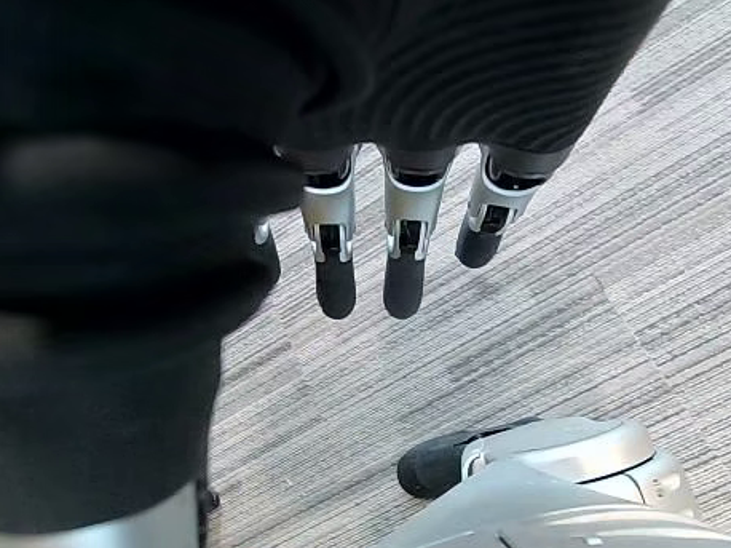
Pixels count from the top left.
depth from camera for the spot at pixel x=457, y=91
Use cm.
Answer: 8.1 centimeters
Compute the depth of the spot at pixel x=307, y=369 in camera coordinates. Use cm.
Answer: 62.7 centimeters
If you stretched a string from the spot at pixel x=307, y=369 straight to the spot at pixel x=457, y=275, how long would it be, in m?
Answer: 0.230 meters
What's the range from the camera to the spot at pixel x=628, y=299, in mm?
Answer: 510 millimeters
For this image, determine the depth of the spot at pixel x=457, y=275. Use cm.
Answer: 58.9 centimeters
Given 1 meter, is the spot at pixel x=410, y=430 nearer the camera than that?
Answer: yes
